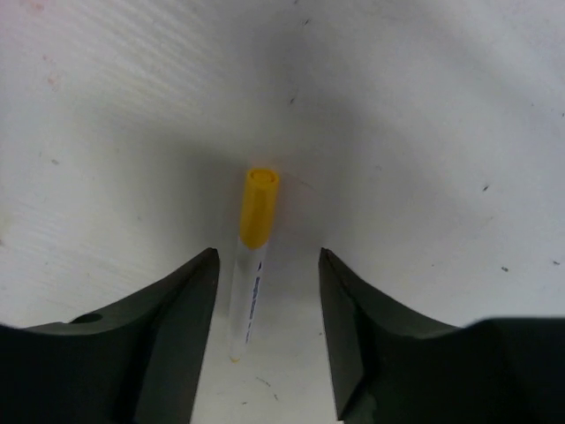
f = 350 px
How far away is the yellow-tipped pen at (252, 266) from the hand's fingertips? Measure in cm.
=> 1.1 cm
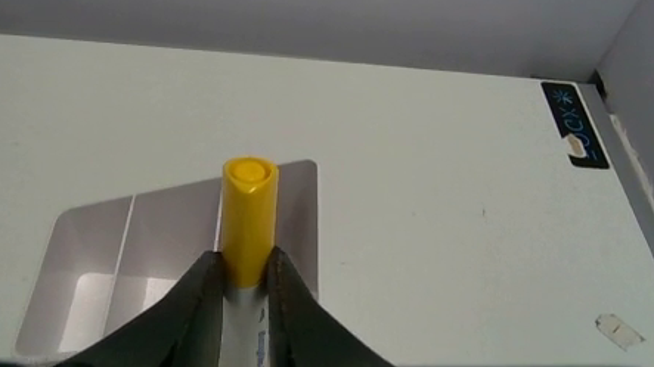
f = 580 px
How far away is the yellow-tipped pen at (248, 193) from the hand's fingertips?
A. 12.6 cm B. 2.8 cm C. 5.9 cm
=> B.
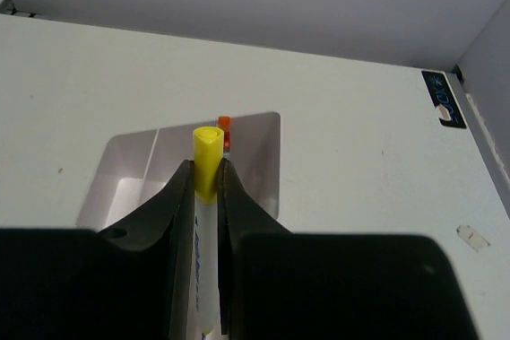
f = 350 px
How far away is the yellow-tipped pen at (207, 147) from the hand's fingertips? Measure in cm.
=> 1.4 cm
